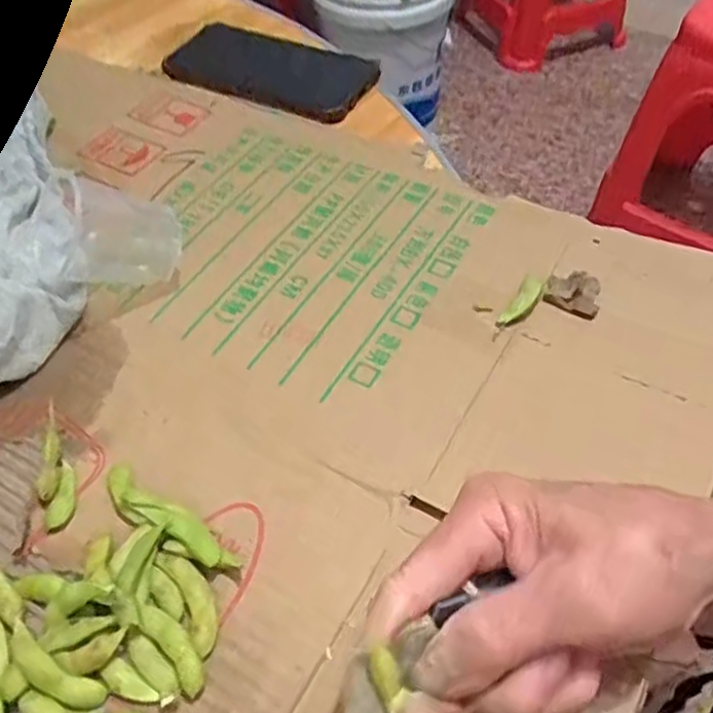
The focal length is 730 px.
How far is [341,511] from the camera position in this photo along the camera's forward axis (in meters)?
0.341

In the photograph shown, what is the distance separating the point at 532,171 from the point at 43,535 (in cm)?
145.5

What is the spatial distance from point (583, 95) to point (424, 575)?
165.4cm

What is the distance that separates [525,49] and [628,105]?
0.880ft

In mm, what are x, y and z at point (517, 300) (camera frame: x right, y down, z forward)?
(90, -31, 409)

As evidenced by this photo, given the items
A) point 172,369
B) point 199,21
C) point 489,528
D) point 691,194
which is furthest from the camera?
point 691,194

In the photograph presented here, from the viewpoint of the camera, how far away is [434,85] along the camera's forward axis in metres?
1.496

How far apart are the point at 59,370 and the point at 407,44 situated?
4.005 feet

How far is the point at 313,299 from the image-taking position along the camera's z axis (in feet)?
1.389

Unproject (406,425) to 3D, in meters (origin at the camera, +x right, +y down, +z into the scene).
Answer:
(0.025, 0.035, 0.368)

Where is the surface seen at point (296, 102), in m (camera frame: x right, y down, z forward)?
(-0.046, -0.193, 0.553)

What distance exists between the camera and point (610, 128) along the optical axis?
1624 mm

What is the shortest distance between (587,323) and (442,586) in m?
0.210

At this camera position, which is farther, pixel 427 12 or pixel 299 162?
pixel 427 12

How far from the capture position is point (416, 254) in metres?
0.440

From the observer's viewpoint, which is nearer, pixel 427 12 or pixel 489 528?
pixel 489 528

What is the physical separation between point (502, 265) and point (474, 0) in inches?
62.72

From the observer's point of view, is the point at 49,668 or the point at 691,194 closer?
the point at 49,668

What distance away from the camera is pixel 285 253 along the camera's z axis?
0.445m

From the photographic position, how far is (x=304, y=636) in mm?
308

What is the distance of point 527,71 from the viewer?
168.3 cm

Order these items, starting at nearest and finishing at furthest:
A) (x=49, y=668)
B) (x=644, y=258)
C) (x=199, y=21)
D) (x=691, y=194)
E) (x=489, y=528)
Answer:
1. (x=489, y=528)
2. (x=49, y=668)
3. (x=644, y=258)
4. (x=199, y=21)
5. (x=691, y=194)

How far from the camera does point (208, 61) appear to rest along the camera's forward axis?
0.580 meters
